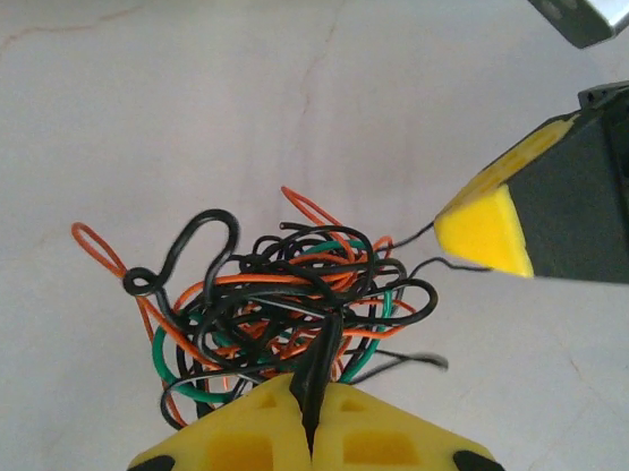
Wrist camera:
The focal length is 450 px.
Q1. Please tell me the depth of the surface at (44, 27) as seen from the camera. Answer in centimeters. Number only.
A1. 22

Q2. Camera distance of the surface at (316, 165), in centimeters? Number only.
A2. 27

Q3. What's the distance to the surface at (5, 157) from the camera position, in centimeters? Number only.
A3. 20

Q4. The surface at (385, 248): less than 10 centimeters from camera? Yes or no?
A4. no

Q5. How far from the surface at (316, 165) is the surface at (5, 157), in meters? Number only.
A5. 0.16

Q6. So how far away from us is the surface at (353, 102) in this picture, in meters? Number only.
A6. 0.29

